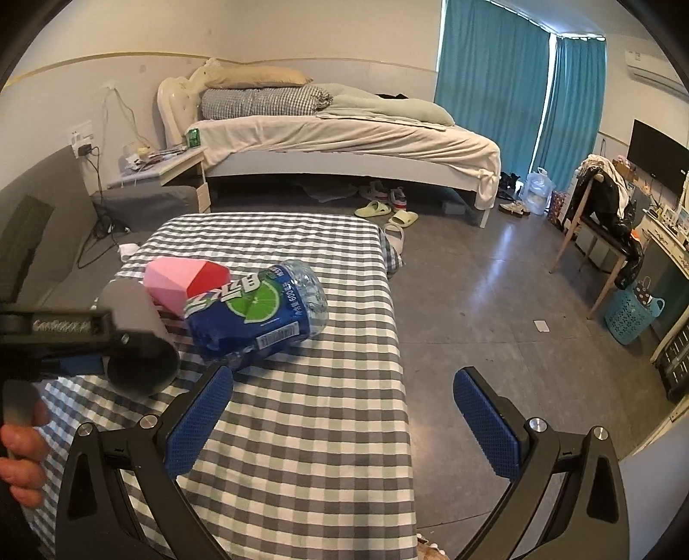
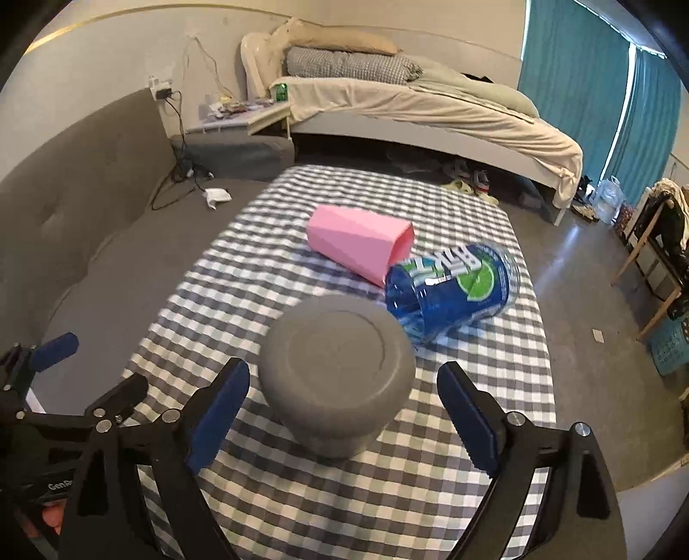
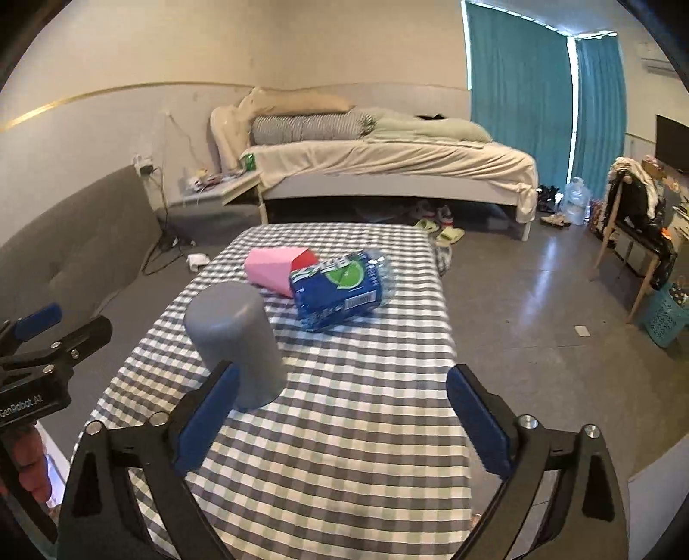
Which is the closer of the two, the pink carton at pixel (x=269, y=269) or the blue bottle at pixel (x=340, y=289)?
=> The blue bottle.
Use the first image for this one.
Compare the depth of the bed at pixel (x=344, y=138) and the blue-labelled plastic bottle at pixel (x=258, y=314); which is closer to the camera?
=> The blue-labelled plastic bottle.
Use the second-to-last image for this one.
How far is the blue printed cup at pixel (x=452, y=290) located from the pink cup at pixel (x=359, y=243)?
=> 3.6 in.
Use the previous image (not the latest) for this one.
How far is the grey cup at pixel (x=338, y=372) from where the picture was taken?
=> 3.9 in.
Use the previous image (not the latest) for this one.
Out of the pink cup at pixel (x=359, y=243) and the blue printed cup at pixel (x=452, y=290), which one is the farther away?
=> The pink cup.
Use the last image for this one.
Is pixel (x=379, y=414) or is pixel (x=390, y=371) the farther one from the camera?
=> Pixel (x=390, y=371).
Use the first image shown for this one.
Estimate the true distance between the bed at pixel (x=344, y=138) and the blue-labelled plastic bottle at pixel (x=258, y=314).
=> 56.2 in.
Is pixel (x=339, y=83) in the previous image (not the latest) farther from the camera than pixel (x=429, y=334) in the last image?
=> Yes.
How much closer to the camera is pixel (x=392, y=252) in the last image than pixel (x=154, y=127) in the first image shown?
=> 25.8 in.
